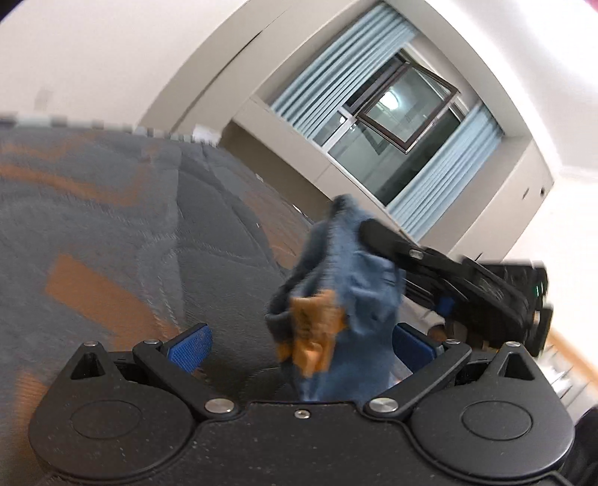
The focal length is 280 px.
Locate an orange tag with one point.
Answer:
(314, 329)

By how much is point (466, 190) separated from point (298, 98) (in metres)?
1.719

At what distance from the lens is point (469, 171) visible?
7.350ft

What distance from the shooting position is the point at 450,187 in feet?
7.490

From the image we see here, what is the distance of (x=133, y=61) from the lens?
39.66 inches

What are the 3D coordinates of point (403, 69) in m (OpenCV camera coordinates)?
(0.937, -1.779, 2.065)

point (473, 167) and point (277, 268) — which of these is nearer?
point (277, 268)

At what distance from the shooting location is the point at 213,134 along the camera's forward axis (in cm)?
114.7

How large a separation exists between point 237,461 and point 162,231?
0.877 ft

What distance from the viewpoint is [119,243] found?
0.633ft

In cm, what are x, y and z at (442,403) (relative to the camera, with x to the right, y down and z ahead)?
(3.4, 3.5, 5.5)

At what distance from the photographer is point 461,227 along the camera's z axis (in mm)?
2041

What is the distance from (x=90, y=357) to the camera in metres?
0.072

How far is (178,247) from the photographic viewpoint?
0.878 ft

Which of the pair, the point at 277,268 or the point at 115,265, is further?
the point at 277,268

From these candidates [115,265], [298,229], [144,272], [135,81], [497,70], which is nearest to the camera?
[115,265]

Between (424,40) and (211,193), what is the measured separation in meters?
2.684

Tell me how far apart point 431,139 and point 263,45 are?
1963mm

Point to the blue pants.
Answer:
(347,269)
